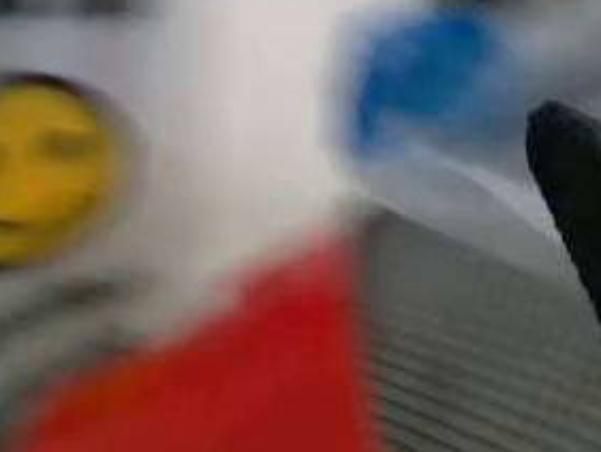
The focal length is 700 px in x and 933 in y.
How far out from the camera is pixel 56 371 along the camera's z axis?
0.42m

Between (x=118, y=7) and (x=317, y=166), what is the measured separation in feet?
0.93

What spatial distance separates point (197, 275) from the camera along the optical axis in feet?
1.66

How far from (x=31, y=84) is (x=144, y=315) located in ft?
0.51

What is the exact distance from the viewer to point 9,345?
0.39 meters

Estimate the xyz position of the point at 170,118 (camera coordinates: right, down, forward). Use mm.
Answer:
(-85, -52, 443)

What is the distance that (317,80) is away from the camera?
610mm

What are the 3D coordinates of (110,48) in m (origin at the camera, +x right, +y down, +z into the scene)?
(-0.112, -0.078, 0.395)

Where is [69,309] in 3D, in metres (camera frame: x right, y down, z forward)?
(-0.142, 0.039, 0.419)

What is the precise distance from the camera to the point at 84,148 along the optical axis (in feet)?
1.30

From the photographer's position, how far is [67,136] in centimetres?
38.6

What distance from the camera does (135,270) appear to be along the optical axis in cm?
45.3

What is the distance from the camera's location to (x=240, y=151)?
0.54m

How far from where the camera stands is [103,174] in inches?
16.18
